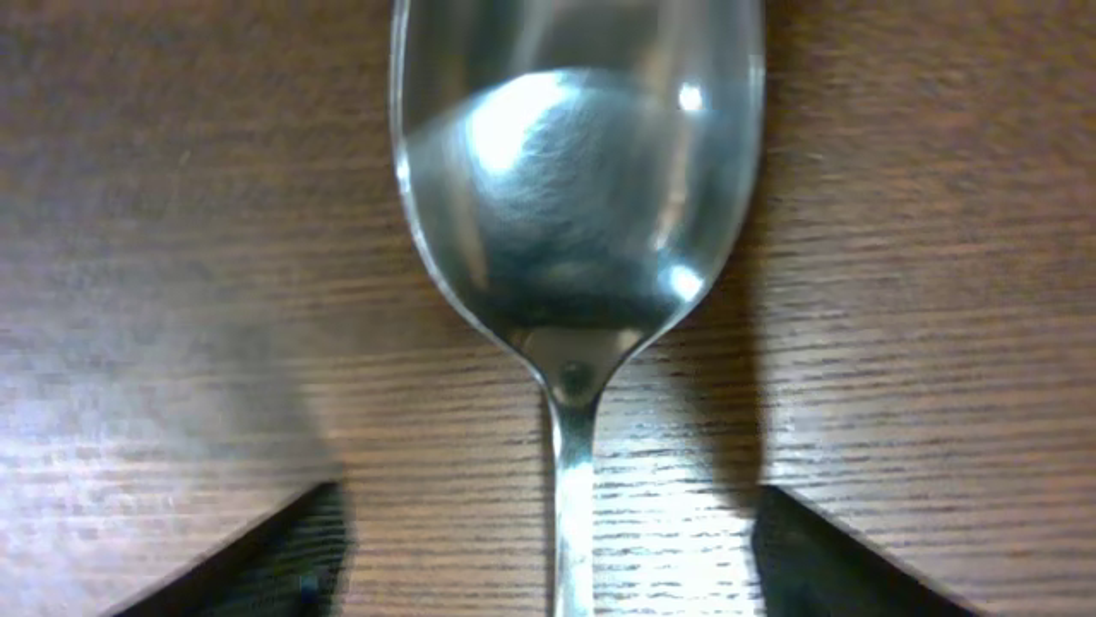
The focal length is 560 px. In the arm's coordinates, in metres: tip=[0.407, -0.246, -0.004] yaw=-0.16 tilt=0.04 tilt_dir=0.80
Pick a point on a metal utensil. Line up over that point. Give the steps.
Metal utensil: at (576, 103)
Spot straight below the gripper: (541, 497)
Gap right in the image: about 0.004 m
Gap up in the image: about 0.065 m
Image right, in the arm's axes = (cos(yaw), sin(yaw)) = (cos(-0.16), sin(-0.16)) = (0.987, -0.159)
Image up, in the arm's axes = (-sin(yaw), cos(yaw)) = (0.159, 0.987)
Move = gap right * image right + gap up * image up = 0.004 * (0.987, -0.159) + 0.065 * (0.159, 0.987) = (0.014, 0.064) m
Goal = tip + move = (0.407, -0.246) + (0.014, 0.064) = (0.421, -0.182) m
Length of the move = sqrt(0.014^2 + 0.064^2) = 0.066 m
Lined up already (within 0.02 m)? 0.066 >= 0.02, so no
